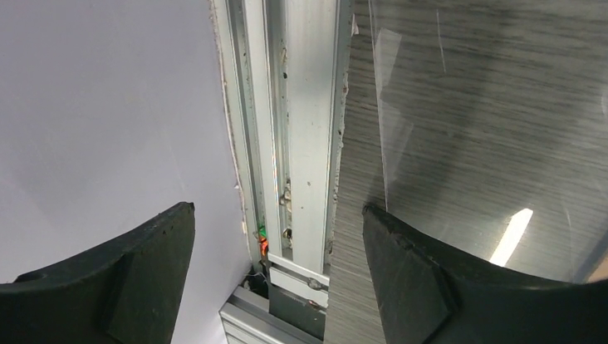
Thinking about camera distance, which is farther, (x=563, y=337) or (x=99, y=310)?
(x=99, y=310)

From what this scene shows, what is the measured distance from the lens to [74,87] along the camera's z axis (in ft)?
0.420

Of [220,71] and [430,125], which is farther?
[220,71]

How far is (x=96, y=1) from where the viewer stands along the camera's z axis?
12.6cm

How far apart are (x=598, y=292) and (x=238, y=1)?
174 millimetres

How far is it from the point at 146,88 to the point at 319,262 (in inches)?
5.59

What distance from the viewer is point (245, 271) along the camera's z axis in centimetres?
33.2

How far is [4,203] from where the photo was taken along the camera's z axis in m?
0.116

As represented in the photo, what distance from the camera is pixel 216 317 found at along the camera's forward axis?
312 millimetres

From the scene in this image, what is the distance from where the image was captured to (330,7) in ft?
0.395

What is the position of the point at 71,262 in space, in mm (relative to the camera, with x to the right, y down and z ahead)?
(-56, 22, 83)

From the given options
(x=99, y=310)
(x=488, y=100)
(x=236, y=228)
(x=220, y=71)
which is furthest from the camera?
(x=236, y=228)

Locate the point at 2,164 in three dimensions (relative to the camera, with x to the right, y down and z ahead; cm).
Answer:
(-10.0, -0.3, 11.3)

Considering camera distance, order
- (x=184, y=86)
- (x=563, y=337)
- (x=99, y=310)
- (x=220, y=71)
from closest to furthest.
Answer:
(x=563, y=337)
(x=99, y=310)
(x=184, y=86)
(x=220, y=71)

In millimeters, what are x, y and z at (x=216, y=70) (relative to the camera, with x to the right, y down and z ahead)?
(-50, -58, 202)

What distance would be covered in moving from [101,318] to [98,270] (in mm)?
10

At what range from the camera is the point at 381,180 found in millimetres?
138

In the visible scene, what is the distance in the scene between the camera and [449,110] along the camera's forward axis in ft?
0.359

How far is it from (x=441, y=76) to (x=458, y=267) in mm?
54

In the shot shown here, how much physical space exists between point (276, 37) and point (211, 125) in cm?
9.0

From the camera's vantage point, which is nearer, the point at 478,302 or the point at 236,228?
the point at 478,302

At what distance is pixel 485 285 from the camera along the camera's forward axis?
6.6 cm

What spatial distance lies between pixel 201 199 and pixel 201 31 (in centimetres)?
10.4
